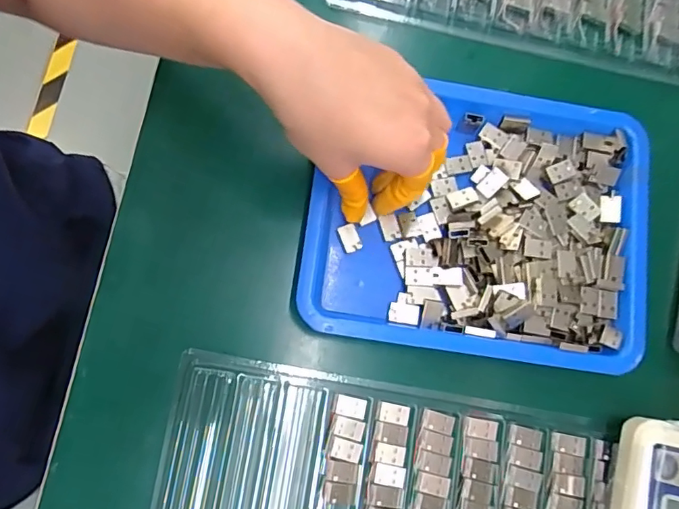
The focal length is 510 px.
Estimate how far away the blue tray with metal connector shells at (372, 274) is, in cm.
32.4
